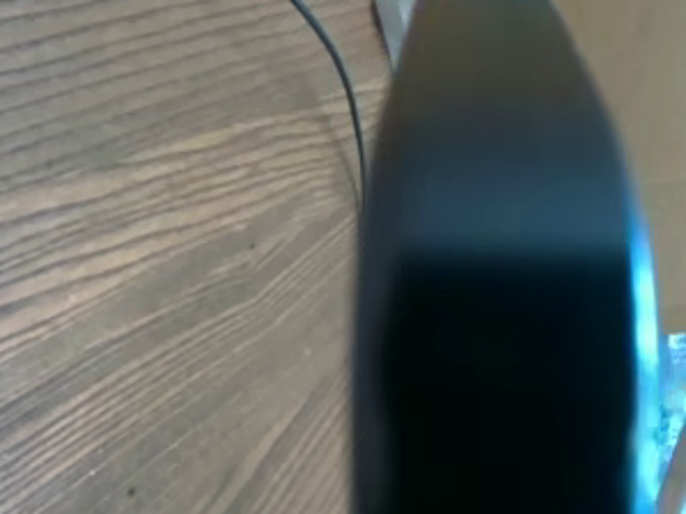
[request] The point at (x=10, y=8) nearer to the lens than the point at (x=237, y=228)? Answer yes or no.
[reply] yes
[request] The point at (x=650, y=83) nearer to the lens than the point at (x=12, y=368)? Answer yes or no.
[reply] no
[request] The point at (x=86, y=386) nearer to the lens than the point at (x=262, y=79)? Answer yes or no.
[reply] yes
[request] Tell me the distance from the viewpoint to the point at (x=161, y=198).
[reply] about 37.9 centimeters
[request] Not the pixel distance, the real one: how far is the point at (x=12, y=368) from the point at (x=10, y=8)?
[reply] about 14.3 centimeters
